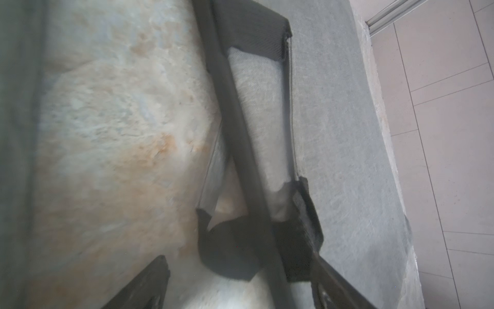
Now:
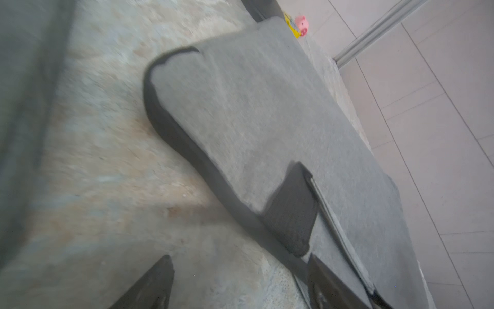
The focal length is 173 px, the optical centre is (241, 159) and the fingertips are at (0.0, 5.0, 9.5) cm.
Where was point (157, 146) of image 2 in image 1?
[163, 175]
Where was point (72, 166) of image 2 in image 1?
[71, 219]
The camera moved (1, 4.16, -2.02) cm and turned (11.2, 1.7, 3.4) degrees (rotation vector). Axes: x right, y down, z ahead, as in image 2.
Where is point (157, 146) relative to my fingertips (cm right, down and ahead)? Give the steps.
In image 1: (163, 175)
Lens distortion: small
Corrected for the turn = (163, 175) rotated by (-11.2, -1.7, -3.4) degrees = (156, 216)
Shift in y = 216 - 146 = 70 px
Pixels from centre = 216 - 159 = 57 px
Depth = (focal length * move down - pixels from centre * move ahead) / shift = (173 * 4.16 - 57 * (-2.02)) / 70 = (719.68 - (-115.14)) / 70 = 834.82 / 70 = 11.9 cm
Right of the camera = (x - centre x) * depth / focal length = (157 - 241) * 11.9 / 173 = -5.8 cm
Down from the camera = (y - centre y) * depth / focal length = (146 - 159) * 11.9 / 173 = -0.9 cm
Offset = (right, down, depth) - fingertips = (-5.8, -0.9, 11.9) - (0.0, 5.0, 9.5) = (-5.8, -5.9, 2.4) cm
Between the fingers? no
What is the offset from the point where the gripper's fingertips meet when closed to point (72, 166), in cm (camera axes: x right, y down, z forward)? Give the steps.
In image 1: (71, 219)
Lens distortion: small
Corrected for the turn = (71, 219) rotated by (-11.2, -1.7, -3.4) degrees = (48, 275)
Shift in y = 275 - 166 = 109 px
Pixels from centre = 275 - 159 = 116 px
Depth = (focal length * move down - pixels from centre * move ahead) / shift = (173 * 4.16 - 116 * (-2.02)) / 109 = (719.68 - (-234.32)) / 109 = 954 / 109 = 8.8 cm
Right of the camera = (x - centre x) * depth / focal length = (72 - 241) * 8.8 / 173 = -8.6 cm
Down from the camera = (y - centre y) * depth / focal length = (166 - 159) * 8.8 / 173 = 0.4 cm
Offset = (right, down, depth) - fingertips = (-8.6, 0.4, 8.8) - (0.0, 5.0, 9.5) = (-8.6, -4.6, -0.7) cm
Between the fingers? no
